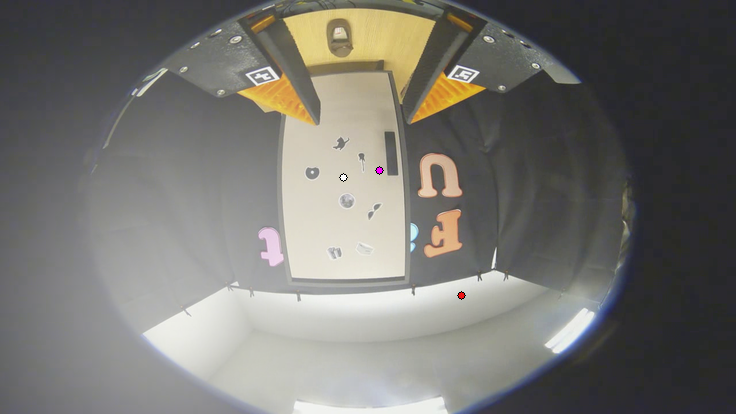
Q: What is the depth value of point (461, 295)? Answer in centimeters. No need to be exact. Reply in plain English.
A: Measured from the camera, point (461, 295) is 118 cm away.
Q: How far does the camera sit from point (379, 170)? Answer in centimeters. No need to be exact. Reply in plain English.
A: From the lens, point (379, 170) is about 50 cm away.
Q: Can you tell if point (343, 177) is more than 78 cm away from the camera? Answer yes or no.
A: no
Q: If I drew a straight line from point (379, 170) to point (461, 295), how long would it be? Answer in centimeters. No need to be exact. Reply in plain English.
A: The distance from point (379, 170) to point (461, 295) is 140 cm.
